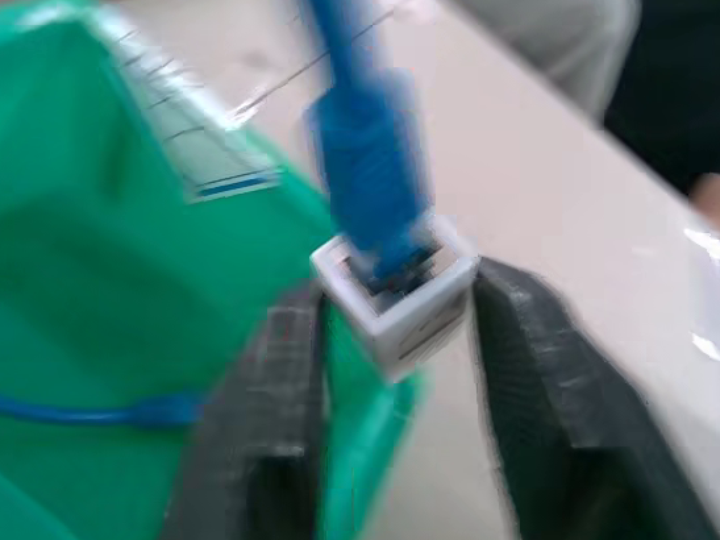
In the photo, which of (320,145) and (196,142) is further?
(196,142)

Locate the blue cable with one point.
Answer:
(358,138)

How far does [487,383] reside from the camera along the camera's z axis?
8.4 centimetres

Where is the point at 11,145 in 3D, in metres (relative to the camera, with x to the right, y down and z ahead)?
(-0.120, -0.043, 0.175)

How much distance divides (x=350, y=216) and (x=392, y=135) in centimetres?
1.4

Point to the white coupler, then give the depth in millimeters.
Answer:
(404, 303), 84 millimeters

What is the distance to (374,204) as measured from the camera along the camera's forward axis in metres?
0.072

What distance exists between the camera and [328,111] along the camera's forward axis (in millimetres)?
66

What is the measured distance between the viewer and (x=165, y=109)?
0.185 meters

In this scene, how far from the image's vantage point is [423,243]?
82 millimetres

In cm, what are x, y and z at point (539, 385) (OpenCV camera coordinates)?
(2.2, 1.4, 6.5)

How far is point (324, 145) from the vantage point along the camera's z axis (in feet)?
0.225

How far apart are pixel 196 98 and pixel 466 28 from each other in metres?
0.419

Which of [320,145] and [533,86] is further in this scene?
[533,86]

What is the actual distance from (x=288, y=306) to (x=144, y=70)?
0.450ft

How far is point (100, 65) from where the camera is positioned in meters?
0.182

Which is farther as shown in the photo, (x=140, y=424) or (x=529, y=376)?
(x=140, y=424)

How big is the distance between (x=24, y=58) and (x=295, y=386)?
159 millimetres

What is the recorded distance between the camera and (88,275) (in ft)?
0.648
